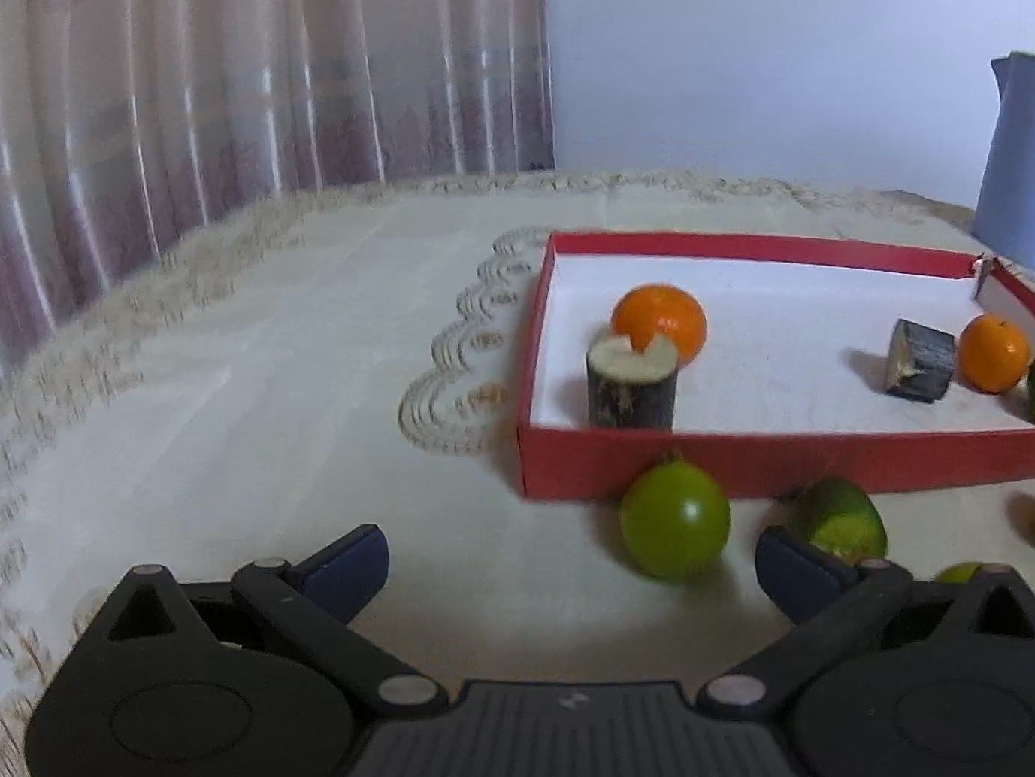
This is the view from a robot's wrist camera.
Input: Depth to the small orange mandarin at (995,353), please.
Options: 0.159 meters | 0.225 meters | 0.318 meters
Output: 0.225 meters
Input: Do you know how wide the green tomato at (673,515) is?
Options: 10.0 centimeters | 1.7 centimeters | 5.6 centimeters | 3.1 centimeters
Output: 3.1 centimeters
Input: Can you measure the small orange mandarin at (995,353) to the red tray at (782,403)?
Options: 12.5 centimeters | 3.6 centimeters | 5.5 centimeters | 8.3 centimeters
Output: 12.5 centimeters
